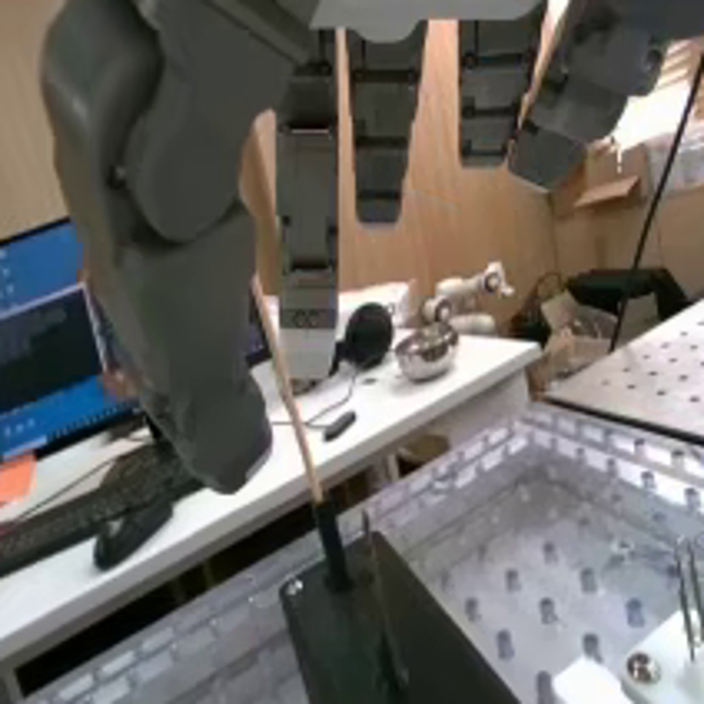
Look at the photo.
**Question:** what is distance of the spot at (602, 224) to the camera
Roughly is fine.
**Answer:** I'd say 2.87 metres.

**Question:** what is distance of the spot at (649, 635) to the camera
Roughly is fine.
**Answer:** I'd say 0.18 metres.

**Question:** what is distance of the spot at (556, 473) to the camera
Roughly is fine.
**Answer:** I'd say 0.30 metres.

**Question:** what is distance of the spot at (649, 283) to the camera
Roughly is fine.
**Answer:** I'd say 1.99 metres.

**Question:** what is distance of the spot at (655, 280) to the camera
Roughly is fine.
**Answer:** I'd say 1.96 metres.

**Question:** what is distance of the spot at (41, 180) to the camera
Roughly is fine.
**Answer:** I'd say 2.28 metres.

